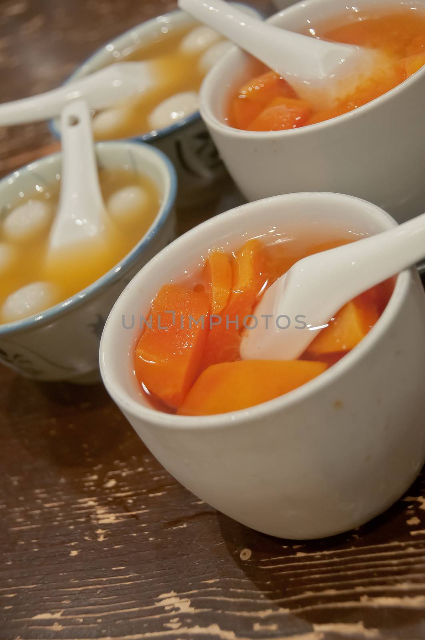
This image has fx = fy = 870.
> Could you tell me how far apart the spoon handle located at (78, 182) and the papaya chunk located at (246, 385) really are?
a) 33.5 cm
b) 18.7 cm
b
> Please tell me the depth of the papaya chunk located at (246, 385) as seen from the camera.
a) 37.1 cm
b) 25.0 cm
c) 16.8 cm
b
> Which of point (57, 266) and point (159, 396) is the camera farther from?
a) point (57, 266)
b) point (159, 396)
a
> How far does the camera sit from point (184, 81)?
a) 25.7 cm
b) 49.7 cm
b
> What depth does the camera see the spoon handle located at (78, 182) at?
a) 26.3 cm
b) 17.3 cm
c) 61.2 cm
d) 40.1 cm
d
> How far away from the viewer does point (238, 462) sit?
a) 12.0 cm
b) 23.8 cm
b
